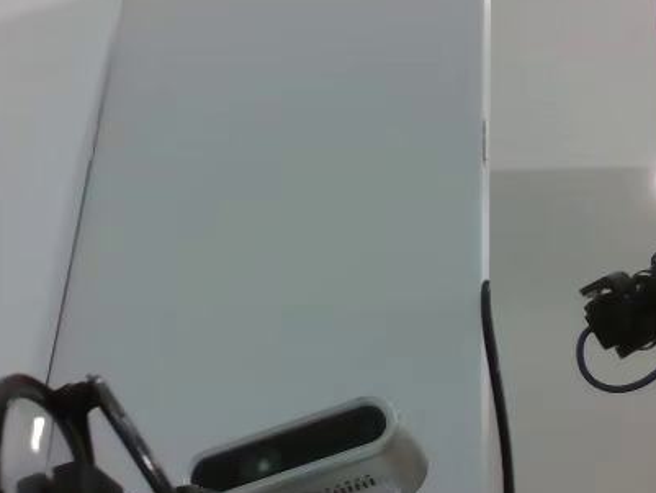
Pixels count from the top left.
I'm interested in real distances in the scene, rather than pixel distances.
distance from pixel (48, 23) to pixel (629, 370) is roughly one hundred nineteen centimetres
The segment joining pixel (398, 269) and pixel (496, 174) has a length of one hundred nine centimetres.
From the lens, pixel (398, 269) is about eighty-six centimetres away.
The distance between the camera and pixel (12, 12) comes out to eighty-two centimetres.
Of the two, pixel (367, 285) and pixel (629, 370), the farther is pixel (629, 370).
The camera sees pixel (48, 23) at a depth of eighty-eight centimetres.
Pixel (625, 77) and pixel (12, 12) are one hundred forty-two centimetres apart.
